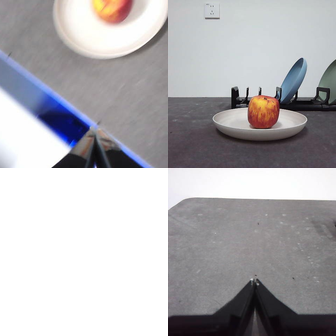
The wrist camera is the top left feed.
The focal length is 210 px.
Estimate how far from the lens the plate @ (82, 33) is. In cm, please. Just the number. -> 39.6
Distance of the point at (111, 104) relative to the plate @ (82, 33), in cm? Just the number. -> 14.3
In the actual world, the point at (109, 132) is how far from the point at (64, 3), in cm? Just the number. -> 25.7
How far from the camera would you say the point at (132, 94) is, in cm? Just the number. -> 35.2
